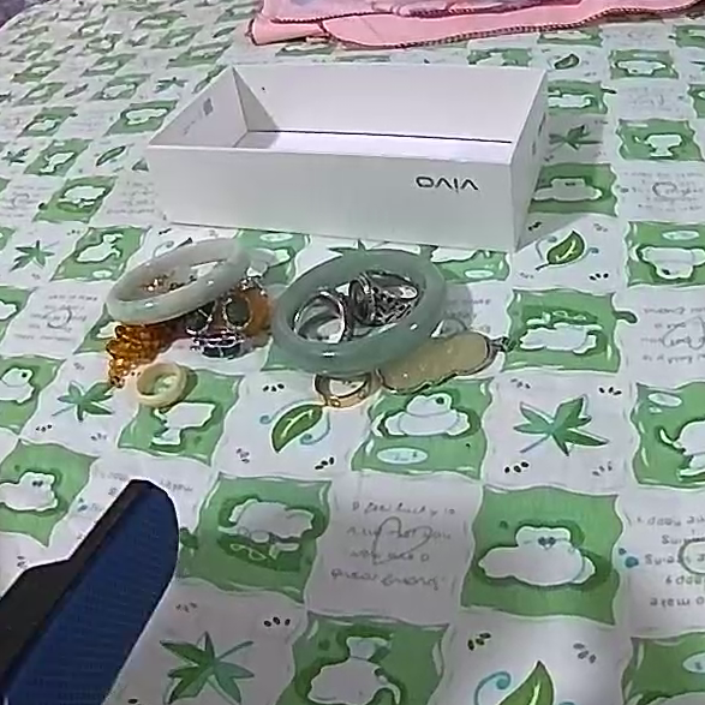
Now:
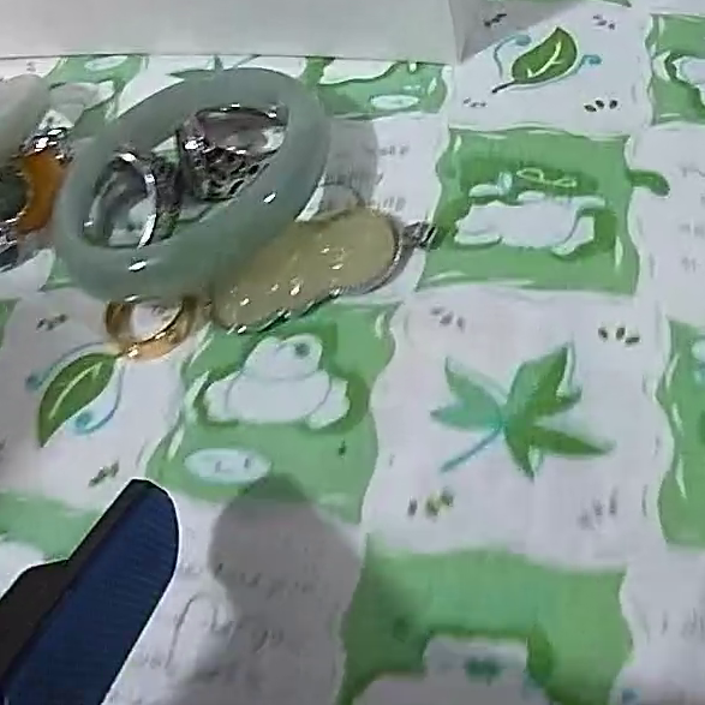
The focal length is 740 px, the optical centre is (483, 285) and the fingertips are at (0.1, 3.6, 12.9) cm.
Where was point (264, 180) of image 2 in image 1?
[411, 315]
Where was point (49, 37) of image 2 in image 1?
[230, 215]
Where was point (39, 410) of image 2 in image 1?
[272, 434]
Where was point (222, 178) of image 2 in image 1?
[383, 311]
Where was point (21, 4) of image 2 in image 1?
[213, 191]
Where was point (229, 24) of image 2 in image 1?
[367, 221]
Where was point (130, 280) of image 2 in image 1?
[329, 364]
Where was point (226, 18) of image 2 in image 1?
[365, 217]
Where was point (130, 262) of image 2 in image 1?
[327, 354]
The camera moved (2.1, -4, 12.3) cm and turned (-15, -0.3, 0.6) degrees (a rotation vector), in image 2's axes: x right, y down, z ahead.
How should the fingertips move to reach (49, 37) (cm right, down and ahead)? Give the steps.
In image 1: (230, 215)
Lens distortion: too large to triangulate
Depth by eye ≈ 19.4 cm
Right of the camera ≈ -13.6 cm
Down from the camera ≈ -7.8 cm
Offset = (right, down, depth) - fingertips = (-13.6, -7.8, 19.4) - (0.1, 3.6, 12.9) = (-13.7, -11.4, 6.5) cm
Between the fingers? no
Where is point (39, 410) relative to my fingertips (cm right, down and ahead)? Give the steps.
In image 1: (272, 434)
Lens distortion: too large to triangulate
Depth by eye ≈ 13.5 cm
Right of the camera ≈ -9.4 cm
Down from the camera ≈ 2.7 cm
Offset = (right, down, depth) - fingertips = (-9.4, 2.7, 13.5) - (0.1, 3.6, 12.9) = (-9.5, -0.9, 0.6) cm
Between the fingers? no
